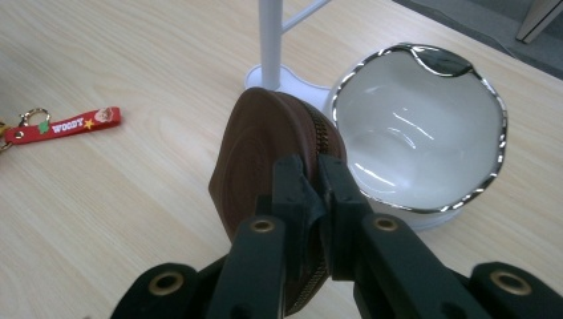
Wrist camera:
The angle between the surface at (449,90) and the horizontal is 86 degrees.
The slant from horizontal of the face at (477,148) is 76 degrees.
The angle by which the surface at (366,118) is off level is 79 degrees.
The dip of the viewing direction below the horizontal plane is 64 degrees.
